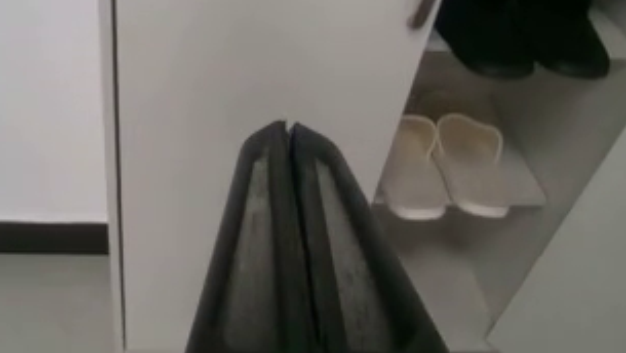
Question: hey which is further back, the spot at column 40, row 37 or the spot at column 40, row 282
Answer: spot at column 40, row 282

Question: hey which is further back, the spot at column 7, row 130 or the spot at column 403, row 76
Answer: spot at column 7, row 130

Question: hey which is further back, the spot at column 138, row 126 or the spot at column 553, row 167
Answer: spot at column 553, row 167

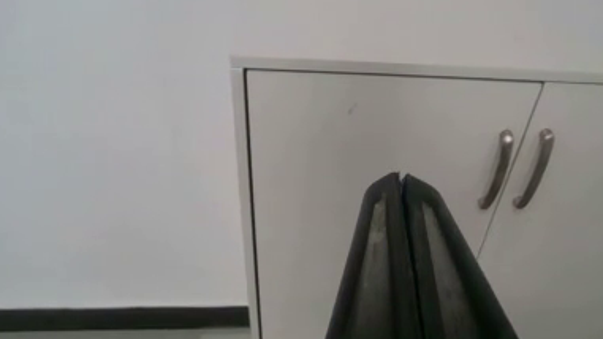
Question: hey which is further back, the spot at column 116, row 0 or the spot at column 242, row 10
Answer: spot at column 116, row 0

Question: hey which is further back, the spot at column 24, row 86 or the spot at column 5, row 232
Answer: spot at column 5, row 232

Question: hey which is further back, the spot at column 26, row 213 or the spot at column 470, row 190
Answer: spot at column 26, row 213

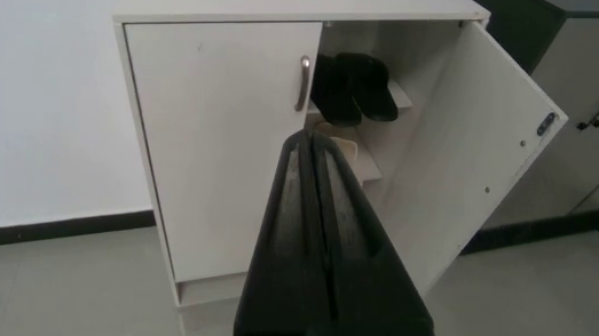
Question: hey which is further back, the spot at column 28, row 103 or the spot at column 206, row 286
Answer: spot at column 206, row 286

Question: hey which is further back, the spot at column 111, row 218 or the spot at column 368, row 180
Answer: spot at column 111, row 218

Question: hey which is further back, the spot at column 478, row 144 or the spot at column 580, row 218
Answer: spot at column 580, row 218

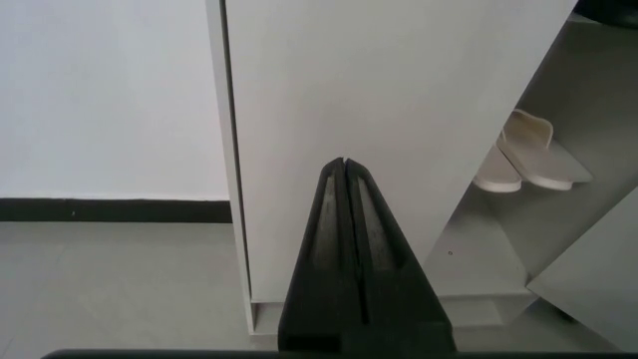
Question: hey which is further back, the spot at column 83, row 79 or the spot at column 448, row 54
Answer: spot at column 83, row 79

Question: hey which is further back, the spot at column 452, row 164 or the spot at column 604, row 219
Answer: spot at column 604, row 219

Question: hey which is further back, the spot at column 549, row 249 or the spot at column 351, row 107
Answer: spot at column 549, row 249

